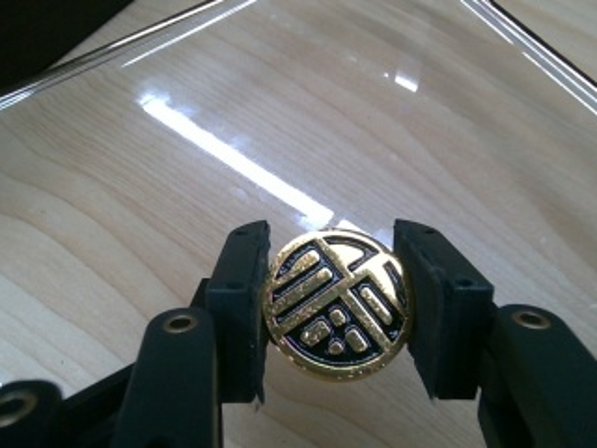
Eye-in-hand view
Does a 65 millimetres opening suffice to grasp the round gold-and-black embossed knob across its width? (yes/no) yes
